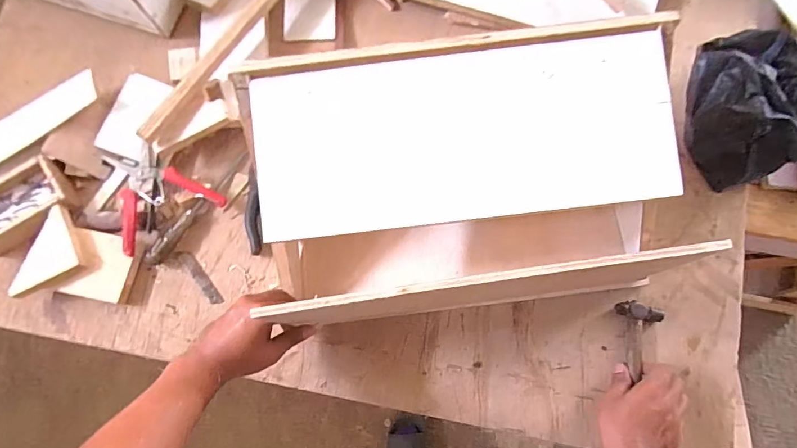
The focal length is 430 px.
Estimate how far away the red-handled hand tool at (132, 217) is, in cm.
63.4
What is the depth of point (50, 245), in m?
0.584
